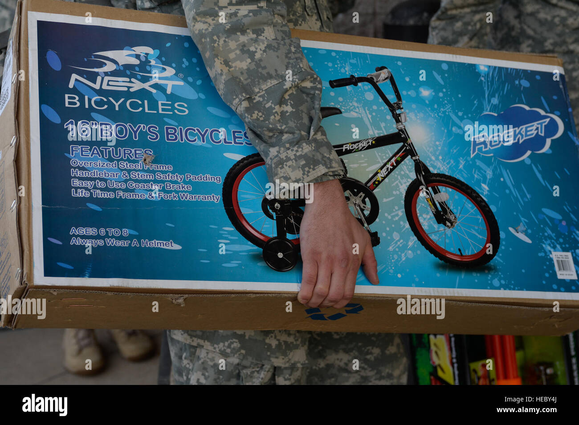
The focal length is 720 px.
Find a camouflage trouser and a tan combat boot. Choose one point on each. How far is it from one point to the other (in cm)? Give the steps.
Camouflage trouser: pixel (308, 370), depth ≈ 124.0 cm
Tan combat boot: pixel (82, 352), depth ≈ 188.0 cm
Difference across the image ≈ 58.5 cm
Depth difference = 188.0 − 124.0 = 64.0 cm
Distance = √(difference across the image² + depth difference²) = √(58.5² + 64.0²) = 86.7 cm
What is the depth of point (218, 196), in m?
1.015
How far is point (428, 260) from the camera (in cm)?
106.1
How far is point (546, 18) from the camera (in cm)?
158.1
